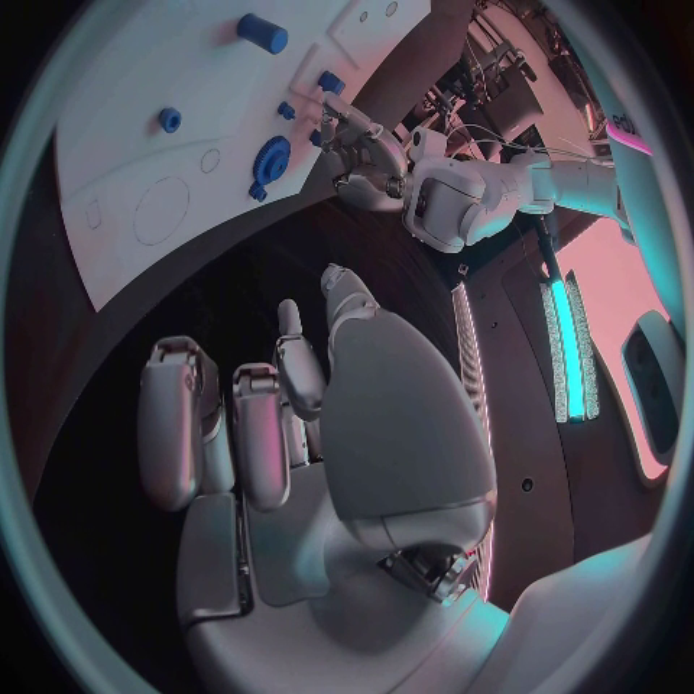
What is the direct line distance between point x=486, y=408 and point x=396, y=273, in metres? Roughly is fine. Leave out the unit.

1.20

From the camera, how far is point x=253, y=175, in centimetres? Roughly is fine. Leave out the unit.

21

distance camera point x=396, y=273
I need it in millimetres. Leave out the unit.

1565

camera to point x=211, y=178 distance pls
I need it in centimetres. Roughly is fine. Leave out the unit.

15

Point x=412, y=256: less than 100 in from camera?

Yes

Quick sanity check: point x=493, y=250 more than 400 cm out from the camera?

No

